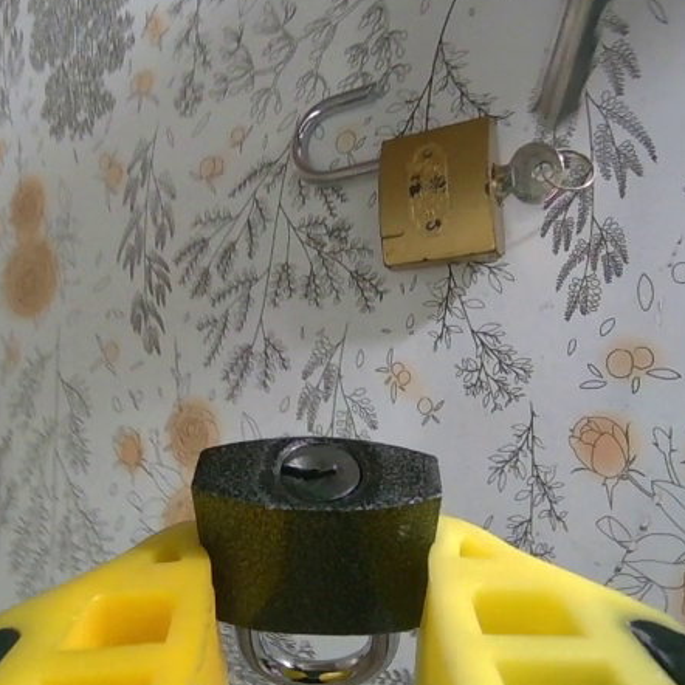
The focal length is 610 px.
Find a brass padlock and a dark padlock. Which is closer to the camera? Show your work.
Brass padlock: at (436, 197), depth ≈ 20.1 cm
Dark padlock: at (316, 540), depth ≈ 7.5 cm
Comparison: 7.5 < 20.1
Closer: dark padlock
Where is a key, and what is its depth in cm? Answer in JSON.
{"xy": [533, 171], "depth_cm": 19.7}
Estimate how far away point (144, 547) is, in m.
0.084
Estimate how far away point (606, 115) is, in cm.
19.4
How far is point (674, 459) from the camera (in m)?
0.175
